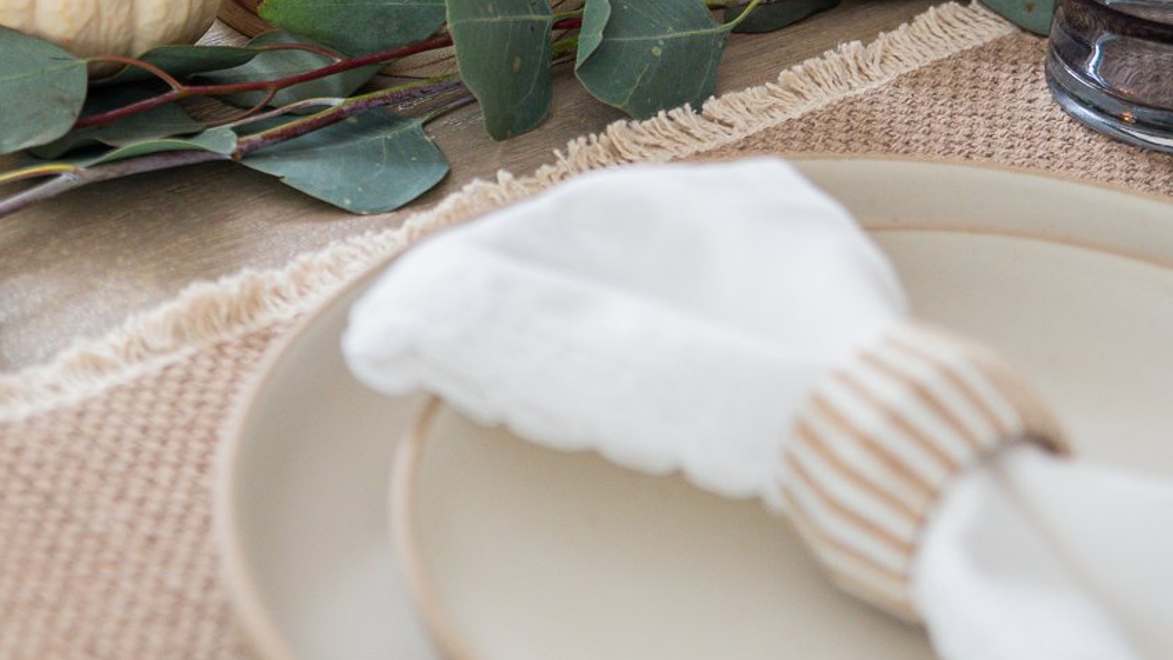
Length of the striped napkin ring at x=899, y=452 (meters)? 0.054
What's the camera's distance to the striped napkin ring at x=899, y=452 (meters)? 0.706
